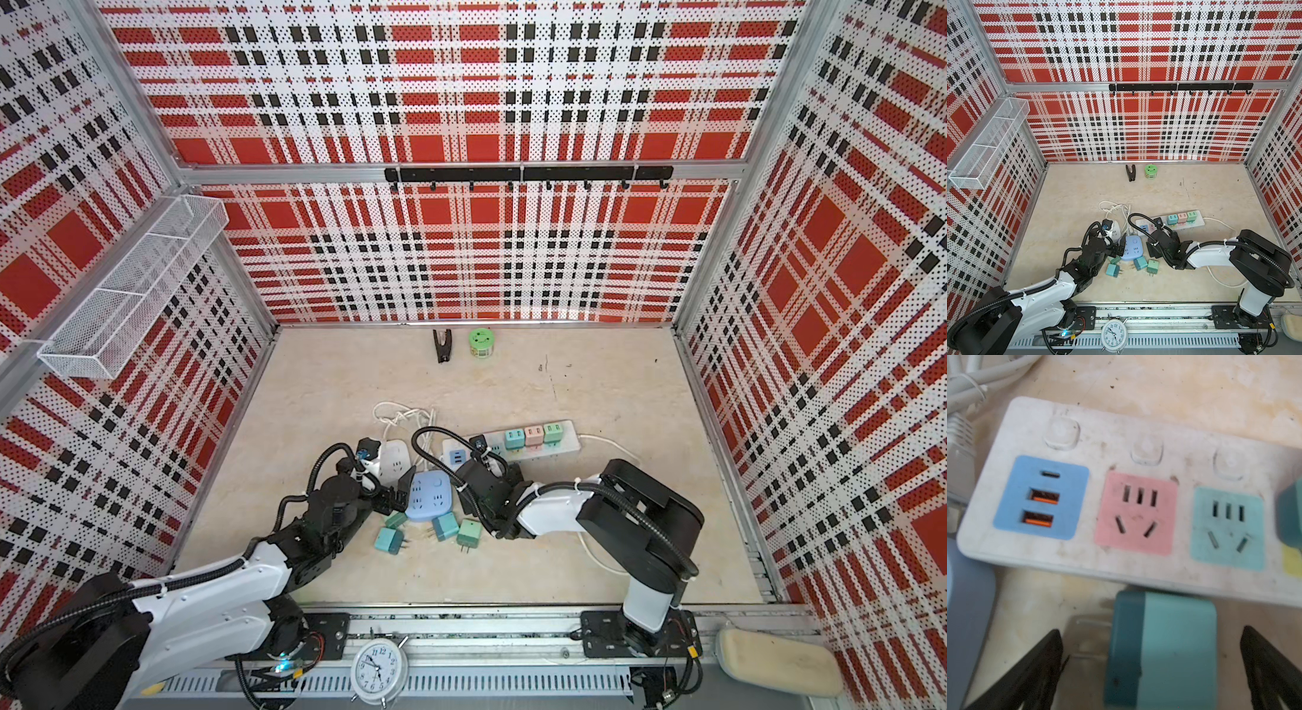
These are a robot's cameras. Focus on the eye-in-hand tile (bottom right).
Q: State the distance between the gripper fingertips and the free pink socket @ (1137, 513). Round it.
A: 6 centimeters
